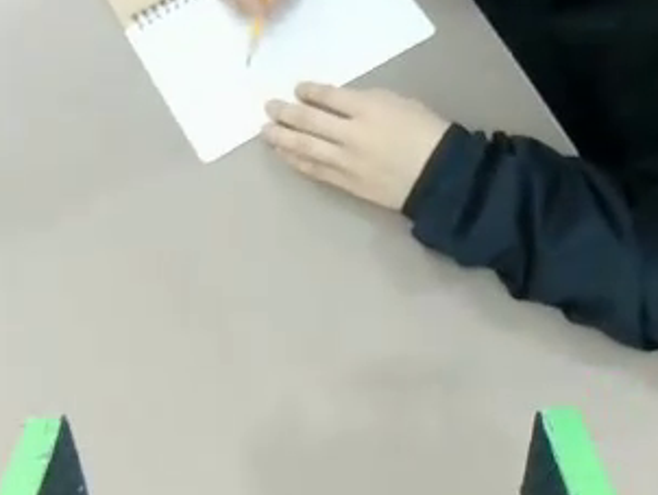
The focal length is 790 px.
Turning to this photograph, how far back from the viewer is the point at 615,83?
53.6 centimetres

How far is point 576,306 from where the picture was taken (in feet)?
1.659

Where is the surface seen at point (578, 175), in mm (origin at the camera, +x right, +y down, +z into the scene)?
(166, -48, 509)

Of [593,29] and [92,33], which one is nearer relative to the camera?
[593,29]

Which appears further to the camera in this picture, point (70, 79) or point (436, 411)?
point (70, 79)

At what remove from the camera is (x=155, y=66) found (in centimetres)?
60.6

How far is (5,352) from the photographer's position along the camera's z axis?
1.813 feet

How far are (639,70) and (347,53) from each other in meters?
0.222

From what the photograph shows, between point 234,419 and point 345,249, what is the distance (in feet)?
0.466

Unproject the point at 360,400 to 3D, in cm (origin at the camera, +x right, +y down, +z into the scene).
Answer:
(2.1, 10.4, 53.2)

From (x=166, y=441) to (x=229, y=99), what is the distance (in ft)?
0.844

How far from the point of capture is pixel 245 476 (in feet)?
1.714

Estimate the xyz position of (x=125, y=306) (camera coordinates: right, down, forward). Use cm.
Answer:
(-14.7, 4.2, 55.8)

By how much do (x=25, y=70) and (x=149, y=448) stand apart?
322 millimetres

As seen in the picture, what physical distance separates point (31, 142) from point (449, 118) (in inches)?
12.87

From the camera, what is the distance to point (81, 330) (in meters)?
0.554

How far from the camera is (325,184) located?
575 mm

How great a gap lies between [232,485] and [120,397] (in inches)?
3.92

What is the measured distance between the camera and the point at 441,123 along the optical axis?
53.6 cm

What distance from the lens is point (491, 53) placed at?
597mm

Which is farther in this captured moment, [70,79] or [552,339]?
[70,79]
